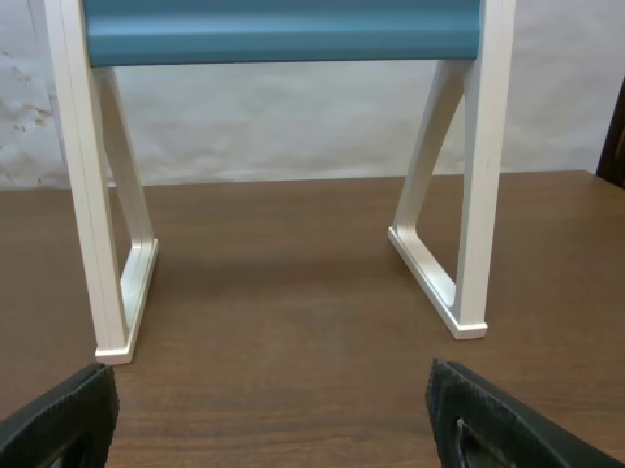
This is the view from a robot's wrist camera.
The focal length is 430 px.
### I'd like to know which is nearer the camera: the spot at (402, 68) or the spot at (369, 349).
The spot at (369, 349).

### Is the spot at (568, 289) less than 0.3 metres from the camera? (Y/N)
N.

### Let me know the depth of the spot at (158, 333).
0.35 metres.

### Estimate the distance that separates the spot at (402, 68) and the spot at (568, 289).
0.35 metres.

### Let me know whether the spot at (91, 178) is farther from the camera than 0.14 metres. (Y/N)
Y.

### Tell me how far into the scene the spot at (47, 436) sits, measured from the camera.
0.07 metres.

